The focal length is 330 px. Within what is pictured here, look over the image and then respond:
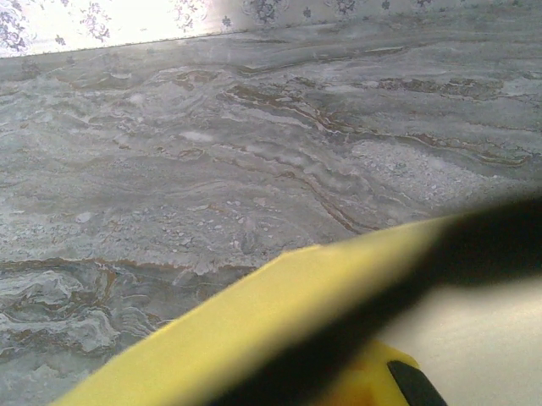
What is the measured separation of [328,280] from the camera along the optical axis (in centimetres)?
18.4

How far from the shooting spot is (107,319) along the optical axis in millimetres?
180

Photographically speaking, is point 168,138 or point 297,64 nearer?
point 168,138

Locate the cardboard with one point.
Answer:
(279, 314)

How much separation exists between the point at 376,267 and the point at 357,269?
11 mm

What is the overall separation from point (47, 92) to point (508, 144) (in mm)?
472

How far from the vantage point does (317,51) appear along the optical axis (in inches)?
16.25

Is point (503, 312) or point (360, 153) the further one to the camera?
point (360, 153)

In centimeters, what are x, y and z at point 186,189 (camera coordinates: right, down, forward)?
(-6.6, -1.1, 24.9)

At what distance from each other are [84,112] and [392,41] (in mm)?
375

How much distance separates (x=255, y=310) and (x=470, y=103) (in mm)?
280

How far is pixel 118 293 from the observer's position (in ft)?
0.625

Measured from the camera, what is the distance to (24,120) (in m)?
0.338

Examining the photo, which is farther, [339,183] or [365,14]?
[365,14]

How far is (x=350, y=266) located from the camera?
0.190 metres

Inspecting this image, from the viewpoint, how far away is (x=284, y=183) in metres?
0.247

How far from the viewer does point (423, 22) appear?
0.460m

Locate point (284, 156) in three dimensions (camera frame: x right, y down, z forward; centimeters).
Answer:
(0.8, -3.8, 26.9)
